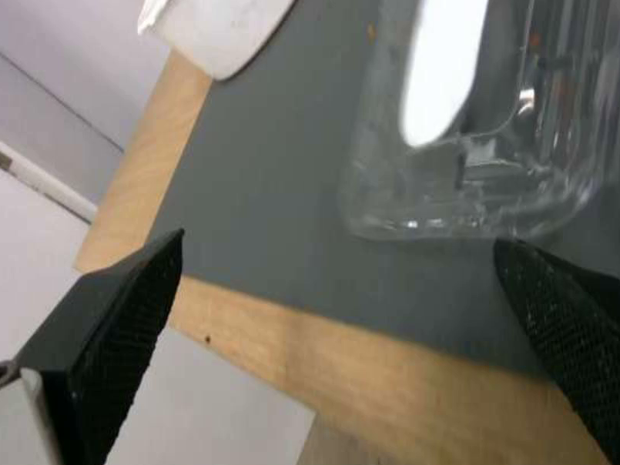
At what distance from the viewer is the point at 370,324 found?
0.523 feet

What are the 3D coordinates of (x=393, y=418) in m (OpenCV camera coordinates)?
(0.031, 0.051, 0.138)

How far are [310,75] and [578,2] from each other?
0.17 metres

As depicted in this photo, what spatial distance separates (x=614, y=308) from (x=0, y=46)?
3.775 feet

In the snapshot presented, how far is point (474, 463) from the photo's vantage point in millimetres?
115

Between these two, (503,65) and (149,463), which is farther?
(149,463)

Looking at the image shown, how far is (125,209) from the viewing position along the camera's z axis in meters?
0.52

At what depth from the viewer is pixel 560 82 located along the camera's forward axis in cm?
13.6

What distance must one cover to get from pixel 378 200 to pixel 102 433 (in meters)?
0.14

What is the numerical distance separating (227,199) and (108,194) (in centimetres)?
44.6

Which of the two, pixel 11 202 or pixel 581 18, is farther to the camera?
pixel 11 202

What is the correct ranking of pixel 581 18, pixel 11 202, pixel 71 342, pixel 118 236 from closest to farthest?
pixel 71 342, pixel 581 18, pixel 118 236, pixel 11 202

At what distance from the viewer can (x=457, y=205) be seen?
5.89 inches

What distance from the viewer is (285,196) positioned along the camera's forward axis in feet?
0.80

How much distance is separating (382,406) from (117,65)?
3.214 ft

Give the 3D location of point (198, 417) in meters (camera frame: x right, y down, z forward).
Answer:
(-0.276, 0.345, 0.928)

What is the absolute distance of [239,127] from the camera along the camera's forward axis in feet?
1.11

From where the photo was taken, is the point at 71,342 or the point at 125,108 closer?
the point at 71,342

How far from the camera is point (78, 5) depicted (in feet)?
2.65

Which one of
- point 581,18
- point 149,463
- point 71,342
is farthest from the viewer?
point 149,463

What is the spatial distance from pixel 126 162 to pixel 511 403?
0.66m

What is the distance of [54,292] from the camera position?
2.168 feet

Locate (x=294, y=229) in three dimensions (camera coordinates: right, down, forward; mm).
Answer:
(-9, -1, 222)
